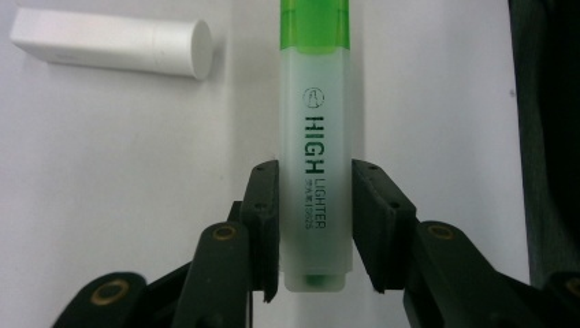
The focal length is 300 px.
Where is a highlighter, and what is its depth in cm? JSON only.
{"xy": [315, 41], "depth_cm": 8.2}
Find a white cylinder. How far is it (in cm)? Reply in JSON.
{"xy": [163, 47], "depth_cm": 13.2}
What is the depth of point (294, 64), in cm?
8.2
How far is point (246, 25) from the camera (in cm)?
15.9
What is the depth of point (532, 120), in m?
0.154
